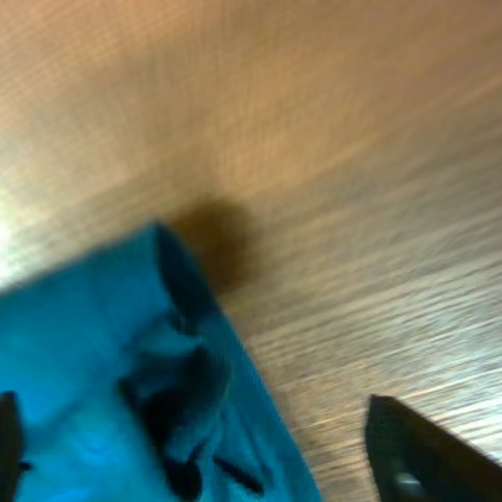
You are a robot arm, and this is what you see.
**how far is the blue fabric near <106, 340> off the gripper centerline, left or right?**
left 3.2 cm

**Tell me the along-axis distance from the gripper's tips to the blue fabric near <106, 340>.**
approx. 4.9 cm

